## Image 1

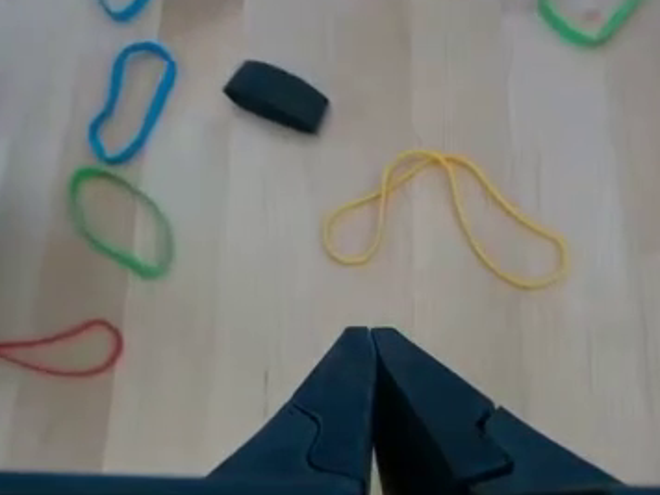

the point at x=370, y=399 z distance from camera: 77 mm
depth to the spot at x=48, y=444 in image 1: 272 mm
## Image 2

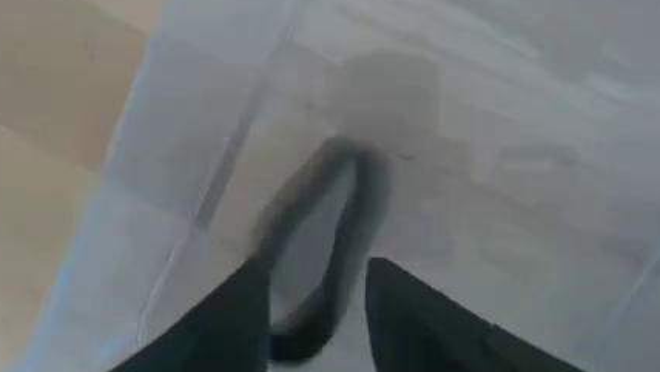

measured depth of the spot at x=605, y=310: 146 mm
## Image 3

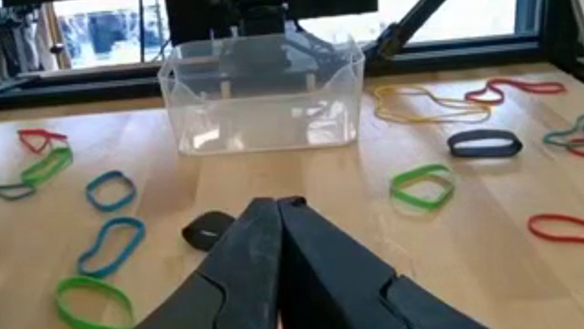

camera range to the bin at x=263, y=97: 546 mm
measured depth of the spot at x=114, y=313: 366 mm
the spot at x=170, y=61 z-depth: 600 mm
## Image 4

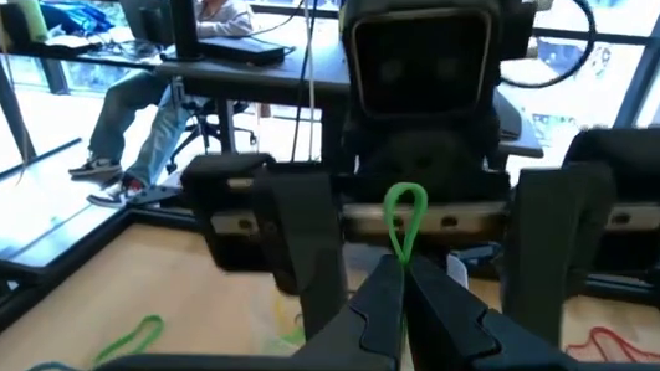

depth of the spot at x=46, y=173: 2583 mm
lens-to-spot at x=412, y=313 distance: 87 mm
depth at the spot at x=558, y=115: 2971 mm
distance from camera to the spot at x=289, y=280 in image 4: 158 mm
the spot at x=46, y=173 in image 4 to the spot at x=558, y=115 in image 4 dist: 3544 mm
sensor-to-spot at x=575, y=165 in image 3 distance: 511 mm
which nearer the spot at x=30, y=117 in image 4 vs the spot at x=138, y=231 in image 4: the spot at x=138, y=231 in image 4
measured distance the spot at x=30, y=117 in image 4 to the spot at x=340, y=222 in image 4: 4013 mm
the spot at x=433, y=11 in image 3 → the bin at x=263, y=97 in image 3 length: 287 mm
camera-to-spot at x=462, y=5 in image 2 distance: 134 mm
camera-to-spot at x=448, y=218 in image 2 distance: 145 mm
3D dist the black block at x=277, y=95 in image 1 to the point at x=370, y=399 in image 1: 242 mm
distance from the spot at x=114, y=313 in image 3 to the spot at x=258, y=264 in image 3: 317 mm
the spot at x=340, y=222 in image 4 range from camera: 147 mm
